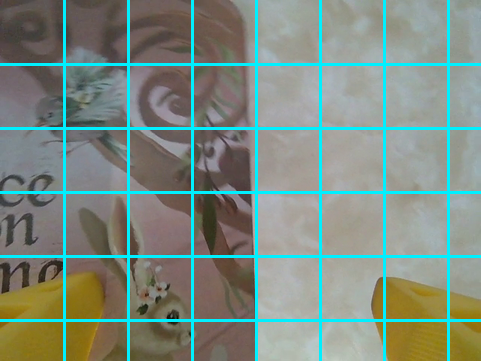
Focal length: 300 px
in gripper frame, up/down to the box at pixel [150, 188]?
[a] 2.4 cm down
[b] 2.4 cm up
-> [b] 2.4 cm up
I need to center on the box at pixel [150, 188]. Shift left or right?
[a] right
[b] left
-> [b] left
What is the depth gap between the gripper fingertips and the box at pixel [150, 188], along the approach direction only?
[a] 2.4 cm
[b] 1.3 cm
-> [a] 2.4 cm
